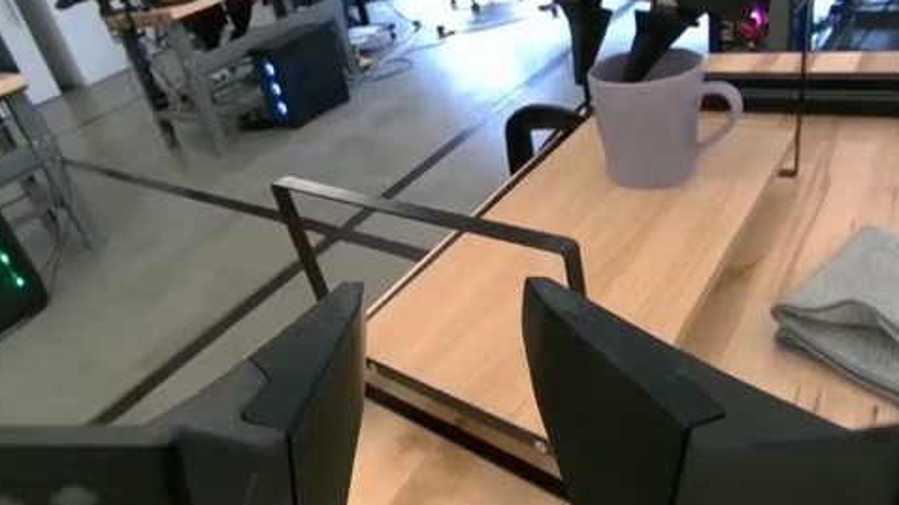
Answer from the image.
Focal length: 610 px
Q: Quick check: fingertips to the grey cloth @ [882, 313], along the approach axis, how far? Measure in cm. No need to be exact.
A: 22 centimetres
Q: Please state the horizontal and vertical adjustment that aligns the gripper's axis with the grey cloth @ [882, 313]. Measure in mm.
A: Right 284 millimetres, down 130 millimetres
